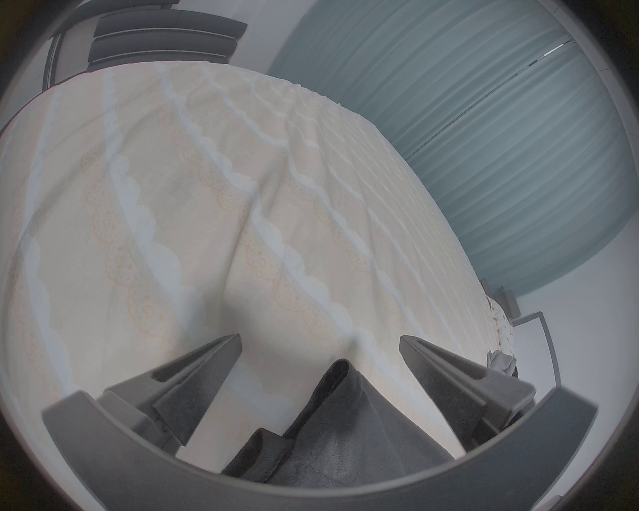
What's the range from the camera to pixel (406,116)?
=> 102.5 centimetres
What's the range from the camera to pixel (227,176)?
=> 11.9 centimetres
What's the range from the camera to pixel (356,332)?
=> 12.9 centimetres
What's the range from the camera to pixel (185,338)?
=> 6.4 centimetres
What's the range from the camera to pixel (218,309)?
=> 8.0 centimetres
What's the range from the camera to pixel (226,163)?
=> 12.5 centimetres
